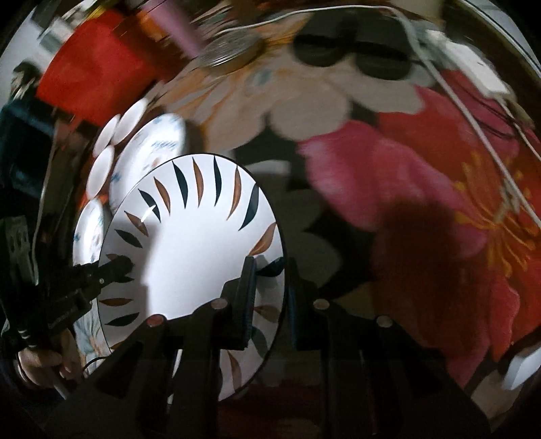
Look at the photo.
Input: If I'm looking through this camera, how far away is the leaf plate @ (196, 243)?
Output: 6.2in
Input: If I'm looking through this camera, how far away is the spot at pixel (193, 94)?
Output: 13.2in
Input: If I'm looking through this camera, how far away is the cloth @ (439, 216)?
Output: 6.2in
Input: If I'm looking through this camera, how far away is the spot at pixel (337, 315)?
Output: 2.7in
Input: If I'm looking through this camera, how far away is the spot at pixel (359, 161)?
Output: 7.9in
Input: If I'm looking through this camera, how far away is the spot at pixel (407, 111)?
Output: 7.5in
